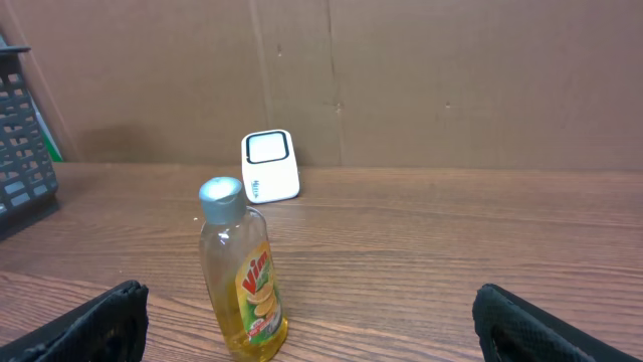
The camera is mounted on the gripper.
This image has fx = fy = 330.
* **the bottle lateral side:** Left.
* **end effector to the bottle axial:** 11.9 cm.
